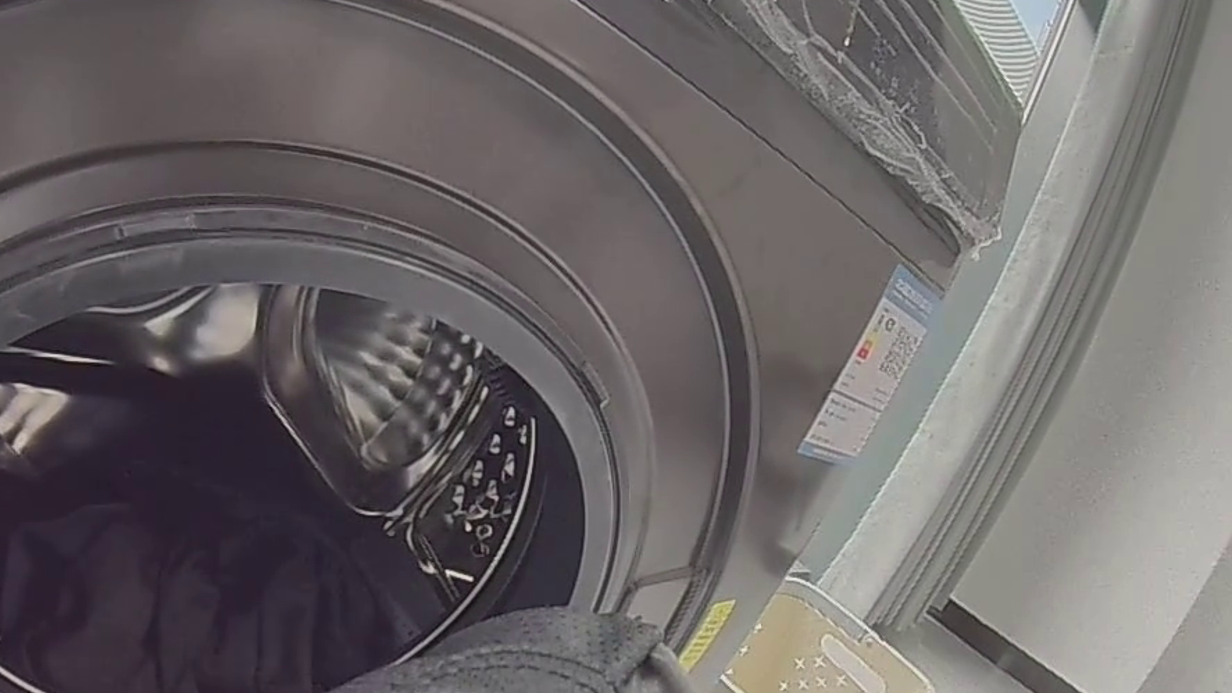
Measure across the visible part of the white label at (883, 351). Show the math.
Real size ~ 11.0 cm
Edge pixels: (826, 460), (921, 282)
Apparent size = sqrt((921 - 826)**2 + (460 - 282)**2) = 202 px
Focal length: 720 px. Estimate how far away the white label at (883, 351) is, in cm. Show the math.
Distance = focal length * real size / apparent size = 720 * 11.0 / 202 = 39.2 cm
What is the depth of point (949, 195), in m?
0.339
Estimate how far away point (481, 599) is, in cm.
38.1
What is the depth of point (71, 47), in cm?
15.7
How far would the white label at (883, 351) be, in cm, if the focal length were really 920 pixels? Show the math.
Distance = focal length * real size / apparent size = 920 * 11.0 / 202 = 50.1 cm
